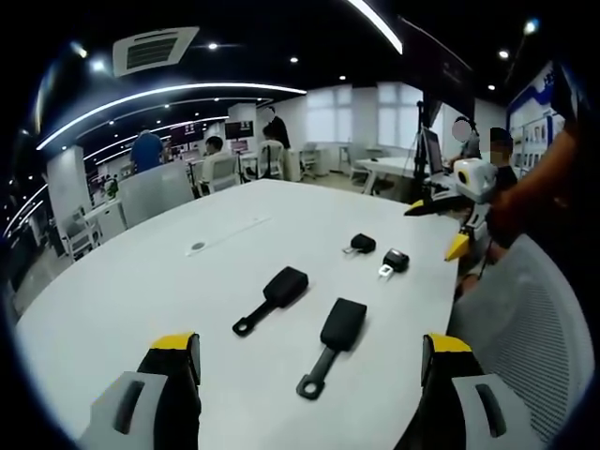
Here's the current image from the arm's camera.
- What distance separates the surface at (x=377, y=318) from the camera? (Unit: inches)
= 11.1
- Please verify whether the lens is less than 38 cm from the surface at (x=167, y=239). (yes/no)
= no
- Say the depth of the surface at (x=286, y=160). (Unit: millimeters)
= 3479
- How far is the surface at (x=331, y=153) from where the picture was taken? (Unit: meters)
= 4.782
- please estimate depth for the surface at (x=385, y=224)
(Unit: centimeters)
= 57.5
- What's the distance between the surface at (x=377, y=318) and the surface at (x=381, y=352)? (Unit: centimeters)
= 6.2
